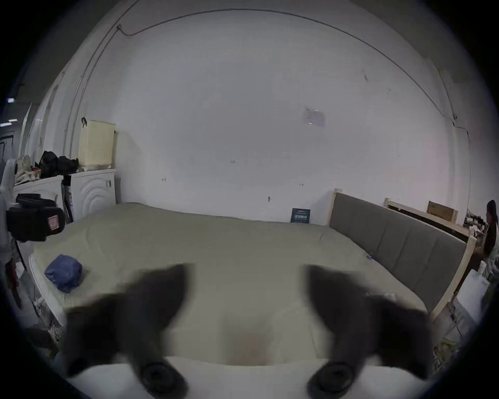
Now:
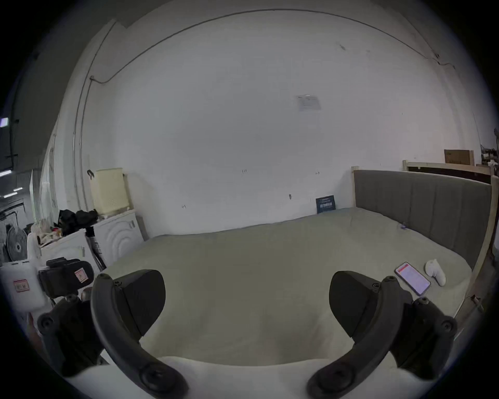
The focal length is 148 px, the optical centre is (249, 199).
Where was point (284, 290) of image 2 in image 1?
[242, 285]
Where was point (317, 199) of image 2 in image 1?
[294, 209]
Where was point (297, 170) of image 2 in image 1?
[283, 176]
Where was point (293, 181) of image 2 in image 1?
[276, 186]
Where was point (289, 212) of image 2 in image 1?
[264, 213]
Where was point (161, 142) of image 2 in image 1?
[161, 110]
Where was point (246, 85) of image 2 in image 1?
[262, 82]
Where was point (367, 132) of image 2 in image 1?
[360, 161]
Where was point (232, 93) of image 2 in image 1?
[245, 85]
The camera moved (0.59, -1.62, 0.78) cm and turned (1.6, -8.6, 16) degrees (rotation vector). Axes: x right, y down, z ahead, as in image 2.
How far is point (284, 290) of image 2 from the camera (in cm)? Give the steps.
In image 1: (242, 285)
Lens distortion: too large to triangulate
Depth ~ 44.7 cm
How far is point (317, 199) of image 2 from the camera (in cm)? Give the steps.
In image 1: (294, 209)
Lens distortion: small
With the camera's turn undone = (294, 209) rotated by (-1.6, 8.6, -16) degrees = (321, 197)
Disparity in x = 321 - 317 = 4 px, too small to triangulate
Depth ~ 118.7 cm
